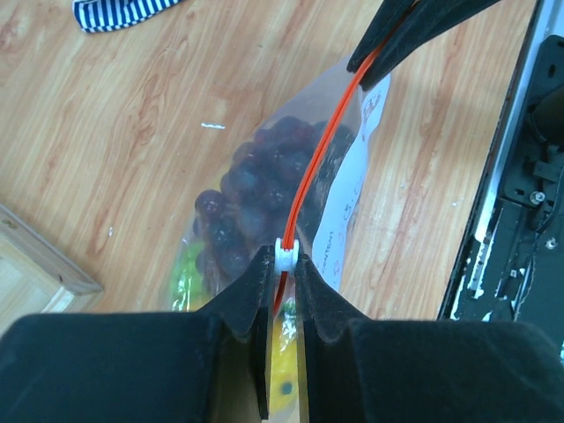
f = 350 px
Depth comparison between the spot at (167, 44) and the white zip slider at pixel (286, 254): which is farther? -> The spot at (167, 44)
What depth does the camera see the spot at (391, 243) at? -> 36.4 cm
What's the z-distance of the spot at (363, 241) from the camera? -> 36.4 cm
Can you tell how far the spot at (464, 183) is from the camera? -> 37.3 cm
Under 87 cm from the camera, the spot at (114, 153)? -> Yes
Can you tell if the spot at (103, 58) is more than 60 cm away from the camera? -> No
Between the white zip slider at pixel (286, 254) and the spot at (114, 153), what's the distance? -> 31.4 cm
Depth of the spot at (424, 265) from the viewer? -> 36.2 cm
